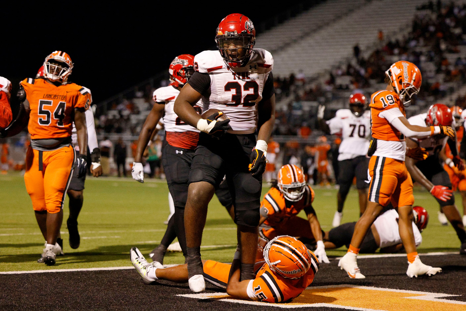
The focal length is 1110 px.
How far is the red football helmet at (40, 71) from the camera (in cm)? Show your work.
Edges: (42, 64), (42, 78)
Actual span: about 13.8 cm
Span in the image = 78 - 64 = 14 px
Distance = focal length * actual span / span in the image = 1110 * 13.8 / 14 = 1094.1 cm
